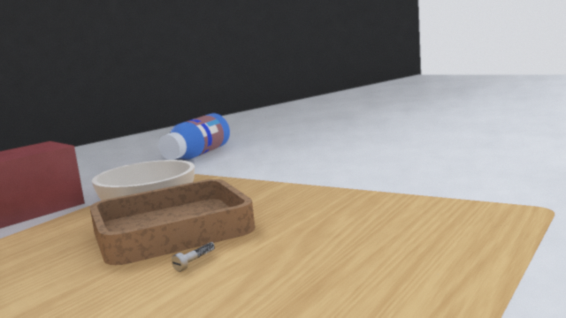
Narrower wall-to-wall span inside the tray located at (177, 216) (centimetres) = 8.3 cm
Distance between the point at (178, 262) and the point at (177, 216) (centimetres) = 9.7 cm
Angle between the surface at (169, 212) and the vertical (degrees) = 89 degrees
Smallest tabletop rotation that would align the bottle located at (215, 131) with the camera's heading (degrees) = 27 degrees
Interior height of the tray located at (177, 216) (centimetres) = 1.6 cm
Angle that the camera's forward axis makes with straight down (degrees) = 77 degrees
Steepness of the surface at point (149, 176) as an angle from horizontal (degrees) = 69 degrees
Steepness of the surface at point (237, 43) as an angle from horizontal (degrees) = 90 degrees
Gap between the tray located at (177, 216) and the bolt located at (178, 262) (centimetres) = 1.7 cm
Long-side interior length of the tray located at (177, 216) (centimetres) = 10.0 cm
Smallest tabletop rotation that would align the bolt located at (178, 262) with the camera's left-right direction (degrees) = 52 degrees
